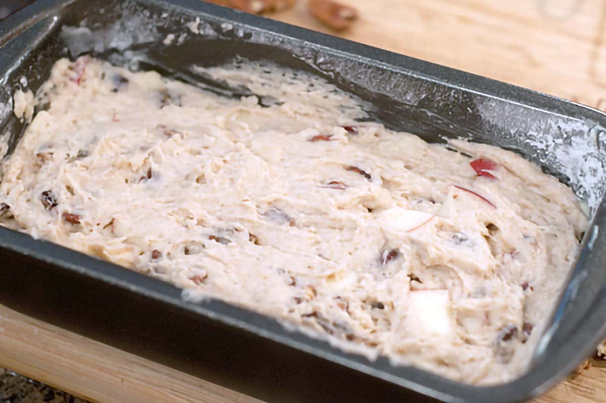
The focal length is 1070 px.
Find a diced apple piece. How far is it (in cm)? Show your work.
Location: (431, 311)
Opposite edges: (419, 290), (443, 334)
Size in pixels = √((443 − 419)² + (334 − 290)²) = 50 px
Actual size ≈ 1.5 cm
Distance from the camera = focal length × actual size / size in pixels = 1070 × 1.5 / 50 = 32.1 cm
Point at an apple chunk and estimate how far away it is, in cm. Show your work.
Location: (403, 220)
Opposite edges: (381, 221), (434, 216)
Size in pixels = √((434 − 381)² + (221 − 216)²) = 53 px
Actual size ≈ 1.8 cm
Distance from the camera = focal length × actual size / size in pixels = 1070 × 1.8 / 53 = 36.3 cm
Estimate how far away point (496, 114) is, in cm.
36.3
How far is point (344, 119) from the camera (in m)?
0.39
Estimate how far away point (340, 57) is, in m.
0.37
